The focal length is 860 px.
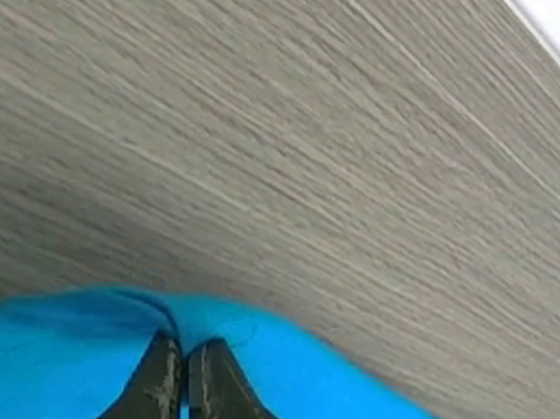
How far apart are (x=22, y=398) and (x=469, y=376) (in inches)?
7.07

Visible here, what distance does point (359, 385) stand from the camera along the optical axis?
0.873 feet

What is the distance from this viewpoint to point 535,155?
325mm

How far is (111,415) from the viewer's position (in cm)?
10.0

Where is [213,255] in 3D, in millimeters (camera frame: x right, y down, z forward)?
(-17, 12, 222)

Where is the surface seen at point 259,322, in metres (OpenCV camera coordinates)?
(-0.006, 0.031, 0.235)

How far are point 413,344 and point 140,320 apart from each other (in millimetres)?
117

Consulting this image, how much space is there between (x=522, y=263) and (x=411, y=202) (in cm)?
7.4

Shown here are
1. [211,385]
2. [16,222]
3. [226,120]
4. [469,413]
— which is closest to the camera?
[211,385]

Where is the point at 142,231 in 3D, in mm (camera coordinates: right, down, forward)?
(-34, 5, 206)

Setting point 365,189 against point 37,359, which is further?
point 365,189

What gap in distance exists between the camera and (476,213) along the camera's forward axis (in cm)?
30.2

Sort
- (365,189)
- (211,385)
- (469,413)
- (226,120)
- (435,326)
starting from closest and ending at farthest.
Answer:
(211,385) < (226,120) < (365,189) < (435,326) < (469,413)

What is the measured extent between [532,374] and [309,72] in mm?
170

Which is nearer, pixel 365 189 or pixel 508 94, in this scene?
pixel 365 189

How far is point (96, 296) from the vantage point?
196mm

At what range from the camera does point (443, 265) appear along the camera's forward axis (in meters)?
0.292

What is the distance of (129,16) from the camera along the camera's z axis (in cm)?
19.7

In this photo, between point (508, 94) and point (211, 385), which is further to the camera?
point (508, 94)

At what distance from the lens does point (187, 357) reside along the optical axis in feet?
0.426

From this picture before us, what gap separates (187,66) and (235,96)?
0.017 metres

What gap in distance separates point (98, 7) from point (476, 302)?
179 millimetres

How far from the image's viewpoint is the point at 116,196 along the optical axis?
19.9 cm
